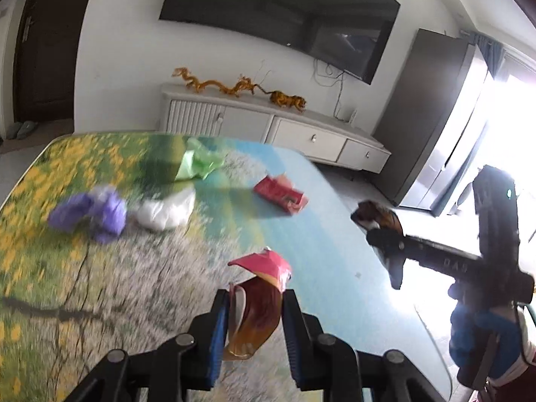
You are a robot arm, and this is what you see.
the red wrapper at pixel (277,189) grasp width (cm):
4
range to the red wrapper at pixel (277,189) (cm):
33
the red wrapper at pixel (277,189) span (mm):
73
